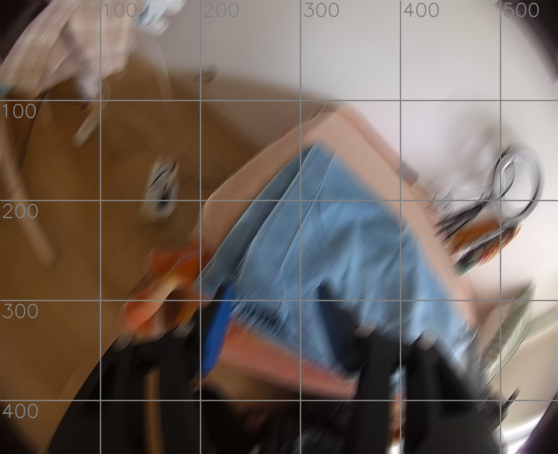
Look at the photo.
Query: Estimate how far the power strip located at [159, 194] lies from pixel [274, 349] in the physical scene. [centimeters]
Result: 43.1 cm
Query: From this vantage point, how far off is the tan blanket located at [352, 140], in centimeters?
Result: 40.0 cm
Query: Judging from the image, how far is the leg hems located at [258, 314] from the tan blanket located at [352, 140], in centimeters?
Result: 40.1 cm
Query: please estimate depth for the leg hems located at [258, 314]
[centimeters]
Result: 13.4 cm
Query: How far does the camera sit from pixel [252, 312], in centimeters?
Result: 13.4 cm
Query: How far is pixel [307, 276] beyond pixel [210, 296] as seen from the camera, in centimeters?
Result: 4.2 cm
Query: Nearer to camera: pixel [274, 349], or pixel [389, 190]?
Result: pixel [274, 349]
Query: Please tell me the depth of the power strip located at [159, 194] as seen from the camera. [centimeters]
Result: 43.7 cm
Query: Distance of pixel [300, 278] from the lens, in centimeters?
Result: 16.5 cm
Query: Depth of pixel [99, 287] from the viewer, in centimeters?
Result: 33.5 cm
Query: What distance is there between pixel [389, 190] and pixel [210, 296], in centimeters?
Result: 38.8 cm
